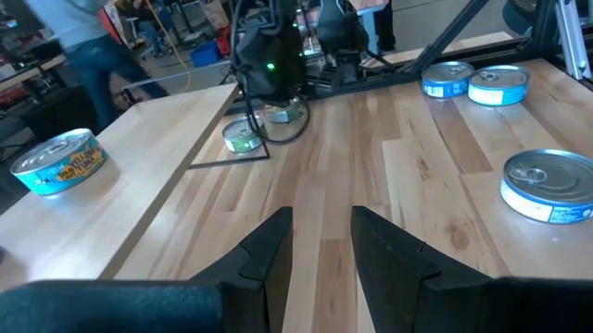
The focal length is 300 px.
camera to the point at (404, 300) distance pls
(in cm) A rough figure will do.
7 cm.
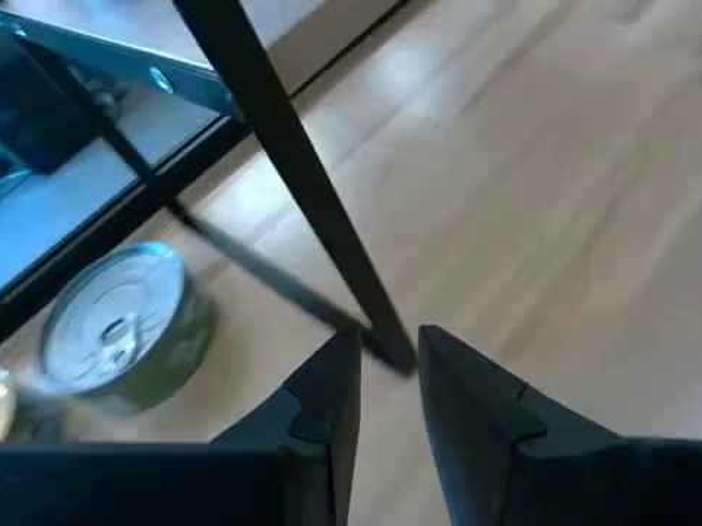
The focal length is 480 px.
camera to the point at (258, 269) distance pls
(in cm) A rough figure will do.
27 cm.
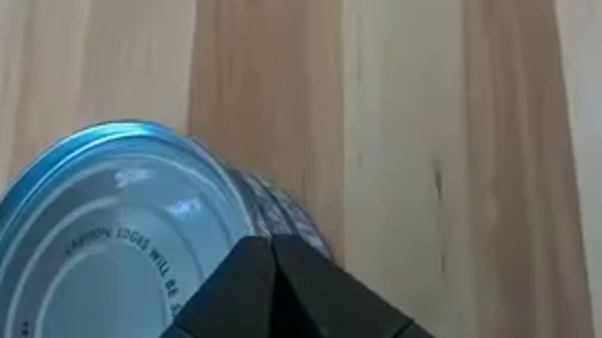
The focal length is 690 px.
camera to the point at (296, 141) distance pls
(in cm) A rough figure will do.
16 cm.
